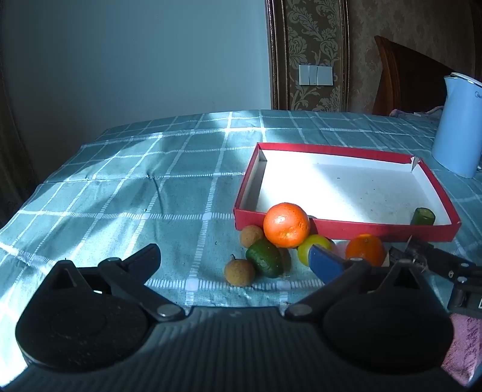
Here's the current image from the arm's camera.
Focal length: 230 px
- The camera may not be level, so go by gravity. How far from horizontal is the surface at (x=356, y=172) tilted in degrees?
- approximately 3°
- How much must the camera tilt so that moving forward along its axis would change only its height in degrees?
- approximately 53°
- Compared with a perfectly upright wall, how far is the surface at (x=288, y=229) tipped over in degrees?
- approximately 27°
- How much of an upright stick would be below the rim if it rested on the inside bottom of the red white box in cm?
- approximately 3 cm
